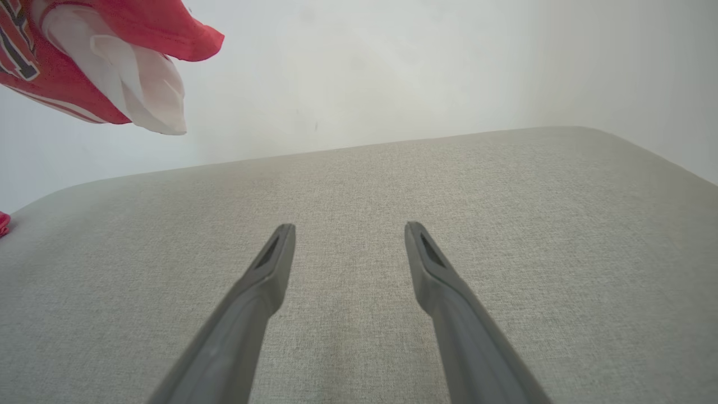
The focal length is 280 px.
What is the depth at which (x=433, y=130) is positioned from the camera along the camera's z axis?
58.5 cm

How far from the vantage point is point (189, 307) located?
0.210 m

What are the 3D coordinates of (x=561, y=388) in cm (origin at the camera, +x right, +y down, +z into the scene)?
(10.7, 8.8, 14.1)

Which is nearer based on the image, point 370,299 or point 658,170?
point 370,299

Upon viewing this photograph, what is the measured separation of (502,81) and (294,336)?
58.9 centimetres

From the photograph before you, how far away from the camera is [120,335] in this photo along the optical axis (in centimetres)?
20.0

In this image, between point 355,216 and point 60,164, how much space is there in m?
0.870

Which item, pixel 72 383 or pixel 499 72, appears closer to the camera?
pixel 72 383

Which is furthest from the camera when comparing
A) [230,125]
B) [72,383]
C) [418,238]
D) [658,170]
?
[230,125]

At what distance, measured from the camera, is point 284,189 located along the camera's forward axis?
33.1 cm

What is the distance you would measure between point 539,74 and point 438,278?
0.619 meters

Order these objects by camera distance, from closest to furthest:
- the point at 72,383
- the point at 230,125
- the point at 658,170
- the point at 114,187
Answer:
1. the point at 72,383
2. the point at 658,170
3. the point at 114,187
4. the point at 230,125

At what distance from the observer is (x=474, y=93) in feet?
1.780

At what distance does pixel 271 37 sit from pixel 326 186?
37.4cm

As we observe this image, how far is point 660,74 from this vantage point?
498 mm

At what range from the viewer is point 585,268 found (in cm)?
19.1

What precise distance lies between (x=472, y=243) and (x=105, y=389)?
0.283 meters

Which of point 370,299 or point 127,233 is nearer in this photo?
point 370,299

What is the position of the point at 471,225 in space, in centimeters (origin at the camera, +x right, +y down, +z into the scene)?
(9.7, 0.1, 23.8)

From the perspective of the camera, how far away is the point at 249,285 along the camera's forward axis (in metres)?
0.079

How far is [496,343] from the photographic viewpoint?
6.3cm

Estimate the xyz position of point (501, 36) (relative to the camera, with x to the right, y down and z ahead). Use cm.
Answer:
(25.7, -34.0, 48.6)

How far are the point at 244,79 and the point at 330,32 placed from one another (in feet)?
0.635
